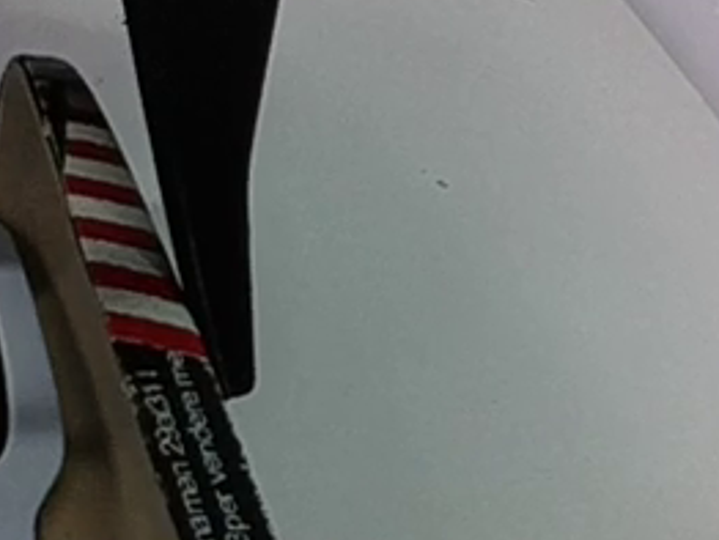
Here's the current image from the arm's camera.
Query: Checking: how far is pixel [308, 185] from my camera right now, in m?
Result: The depth is 0.284 metres.
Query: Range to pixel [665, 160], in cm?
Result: 49.9 centimetres, roughly.
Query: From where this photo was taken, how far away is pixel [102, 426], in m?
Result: It's about 0.114 metres away.
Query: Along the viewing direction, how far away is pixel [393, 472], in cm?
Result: That's 22.4 centimetres.
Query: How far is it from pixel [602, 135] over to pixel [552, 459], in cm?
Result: roughly 24.2 centimetres
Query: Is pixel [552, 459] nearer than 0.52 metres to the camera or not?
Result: yes
